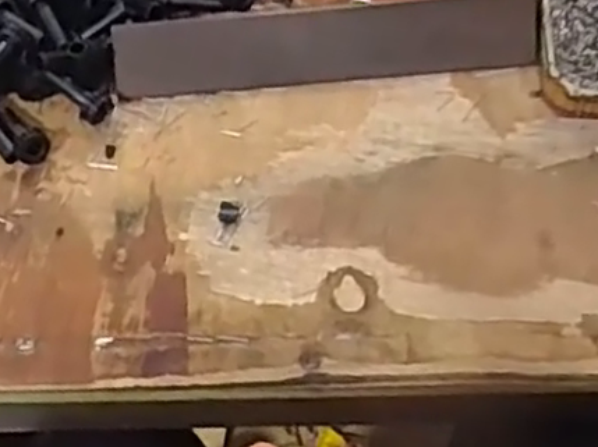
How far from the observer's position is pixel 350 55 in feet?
1.593

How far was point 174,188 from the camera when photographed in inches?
17.82

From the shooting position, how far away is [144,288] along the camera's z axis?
0.424 m

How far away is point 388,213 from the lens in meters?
0.443

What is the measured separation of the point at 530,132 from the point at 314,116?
106mm

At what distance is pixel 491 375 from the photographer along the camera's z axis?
0.398 m

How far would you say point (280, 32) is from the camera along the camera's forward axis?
0.482 metres

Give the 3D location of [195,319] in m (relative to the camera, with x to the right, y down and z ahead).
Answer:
(-0.046, 0.043, 0.414)

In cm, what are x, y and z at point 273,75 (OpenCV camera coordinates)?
(-1.3, -7.8, 48.6)

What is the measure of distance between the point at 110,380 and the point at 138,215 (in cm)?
8.4

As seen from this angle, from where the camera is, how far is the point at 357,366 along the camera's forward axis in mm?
401

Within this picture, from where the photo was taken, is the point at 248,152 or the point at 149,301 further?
the point at 248,152

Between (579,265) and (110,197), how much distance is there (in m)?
0.221

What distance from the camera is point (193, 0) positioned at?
510 mm

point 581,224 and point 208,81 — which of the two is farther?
point 208,81

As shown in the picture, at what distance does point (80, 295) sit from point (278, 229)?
9.7cm

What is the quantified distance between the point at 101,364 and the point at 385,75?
0.684 feet

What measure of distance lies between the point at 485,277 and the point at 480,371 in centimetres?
4.6

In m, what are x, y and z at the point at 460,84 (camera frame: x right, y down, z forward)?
(0.082, -0.071, 0.478)

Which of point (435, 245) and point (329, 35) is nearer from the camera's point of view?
point (435, 245)

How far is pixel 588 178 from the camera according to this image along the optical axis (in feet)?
1.464
